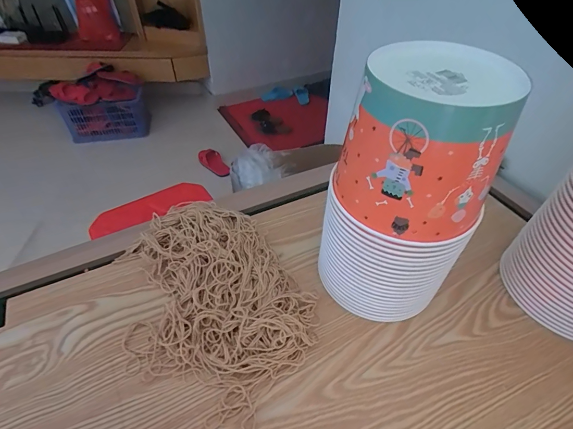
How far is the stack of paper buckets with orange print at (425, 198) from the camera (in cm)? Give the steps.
Edge pixels: (460, 43), (359, 316)
Real span ≈ 31.6 cm
Span in pixels = sqrt((460 - 359)^2 + (316 - 43)^2) = 291 px
Focal length ≈ 340 px
Distance from the camera = focal length * real span / span in pixels = 340 * 31.6 / 291 = 36.9 cm
